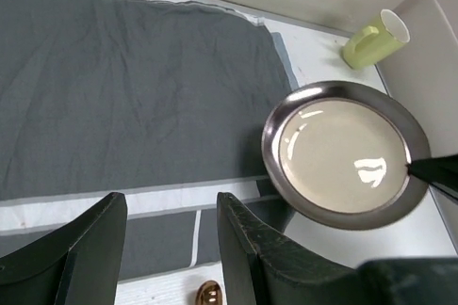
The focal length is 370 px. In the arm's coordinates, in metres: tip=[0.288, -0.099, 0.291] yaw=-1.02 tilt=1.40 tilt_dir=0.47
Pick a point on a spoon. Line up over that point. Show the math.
Spoon: at (209, 296)
Going straight down, the gripper lands at: (60, 293)
Gap right in the picture ≈ 0.164 m
Gap up in the picture ≈ 0.004 m
Picture right, in the arm's axes = (cos(yaw), sin(yaw)) = (cos(-1.02), sin(-1.02)) = (0.523, -0.852)
Picture up, in the arm's axes = (-sin(yaw), cos(yaw)) = (0.852, 0.523)
Move = gap right × picture right + gap up × picture up = 0.164 × (0.523, -0.852) + 0.004 × (0.852, 0.523) = (0.089, -0.138) m
Goal = tip + move = (0.288, -0.099) + (0.089, -0.138) = (0.377, -0.237) m
Length of the move = √(0.089² + (-0.138)²) = 0.164 m
Lined up to begin with (within 0.02 m)? 0.164 ≥ 0.02, so no
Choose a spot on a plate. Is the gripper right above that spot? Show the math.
Plate: at (341, 141)
Going straight down, the gripper lands at: (60, 293)
Gap right in the picture ≈ 0.343 m
Gap up in the picture ≈ 0.212 m
Picture right, in the arm's axes = (cos(yaw), sin(yaw)) = (cos(-1.02), sin(-1.02)) = (0.523, -0.852)
Picture up, in the arm's axes = (-sin(yaw), cos(yaw)) = (0.852, 0.523)
Move = gap right × picture right + gap up × picture up = 0.343 × (0.523, -0.852) + 0.212 × (0.852, 0.523) = (0.360, -0.181) m
Goal = tip + move = (0.288, -0.099) + (0.360, -0.181) = (0.648, -0.280) m
Length of the move = √(0.360² + (-0.181)²) = 0.403 m
Lined up (within 0.02 m)? 0.403 ≥ 0.02, so no
